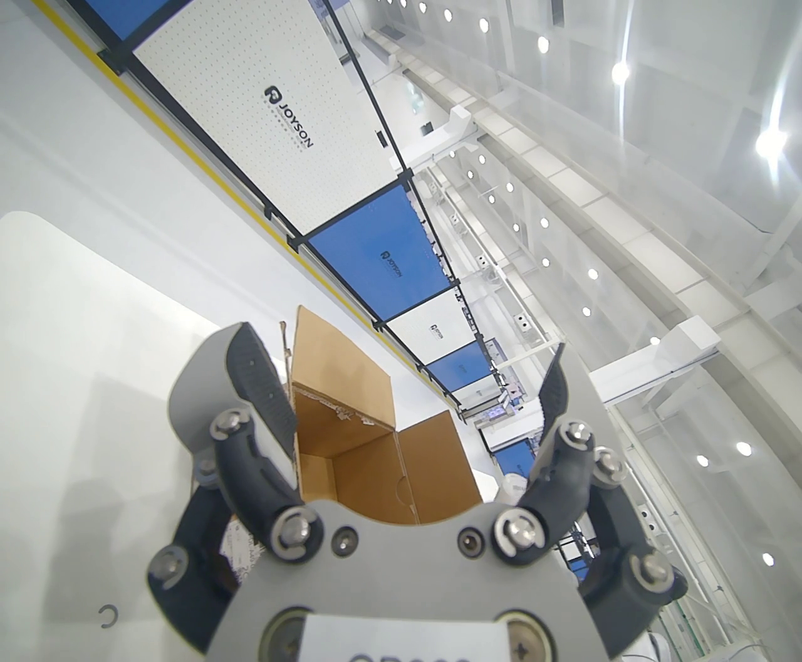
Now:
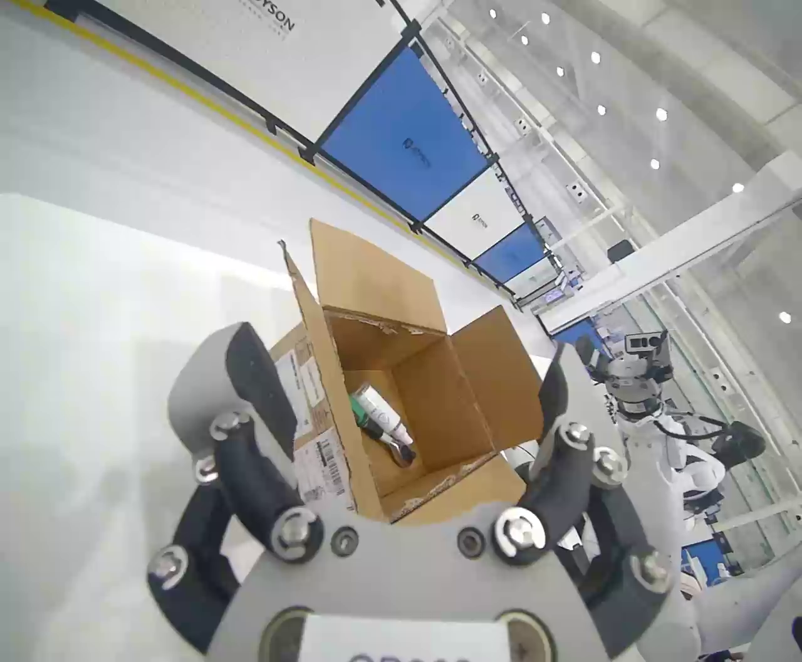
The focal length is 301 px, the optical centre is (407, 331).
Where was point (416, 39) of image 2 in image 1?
[408, 180]
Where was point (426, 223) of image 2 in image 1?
[388, 323]
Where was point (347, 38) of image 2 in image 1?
[353, 166]
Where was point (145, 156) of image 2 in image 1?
[142, 205]
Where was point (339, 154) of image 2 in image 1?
[322, 250]
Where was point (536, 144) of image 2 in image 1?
[492, 278]
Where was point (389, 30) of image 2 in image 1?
[386, 166]
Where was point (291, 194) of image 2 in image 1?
[269, 271]
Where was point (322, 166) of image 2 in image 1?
[305, 255]
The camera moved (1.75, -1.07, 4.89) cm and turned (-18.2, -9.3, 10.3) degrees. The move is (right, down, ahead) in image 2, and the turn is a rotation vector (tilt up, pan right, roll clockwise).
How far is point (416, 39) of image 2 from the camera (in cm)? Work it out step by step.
In image 1: (408, 180)
Lens distortion: too large to triangulate
Depth ≈ 183.9 cm
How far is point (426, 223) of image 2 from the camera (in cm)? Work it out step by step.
In image 1: (388, 323)
Lens distortion: small
With the camera's turn undone = (388, 323) rotated by (18.2, 9.3, -10.3) degrees = (427, 223)
Parallax in x = 427 - 426 = 1 px, too small to triangulate
Depth ≈ 343.1 cm
